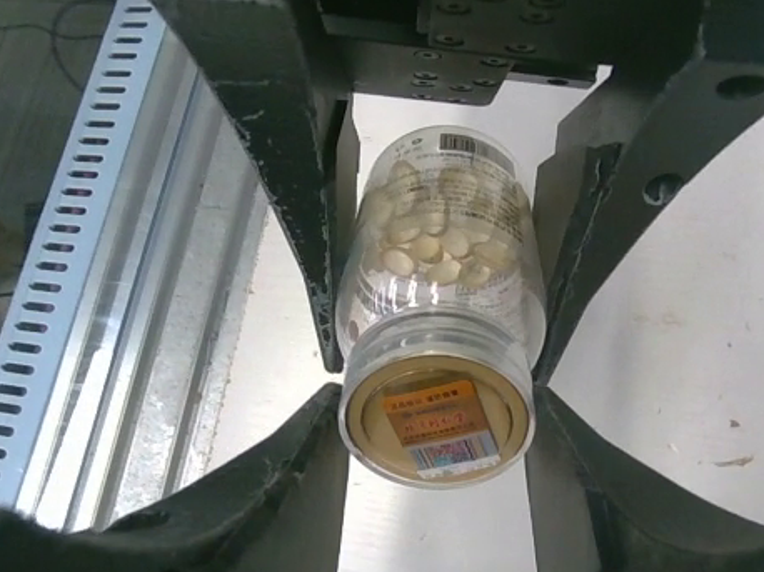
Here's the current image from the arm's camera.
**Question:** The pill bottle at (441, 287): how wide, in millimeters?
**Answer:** My estimate is 48 millimeters.

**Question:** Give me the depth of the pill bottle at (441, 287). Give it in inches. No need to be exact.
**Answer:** Around 5 inches.

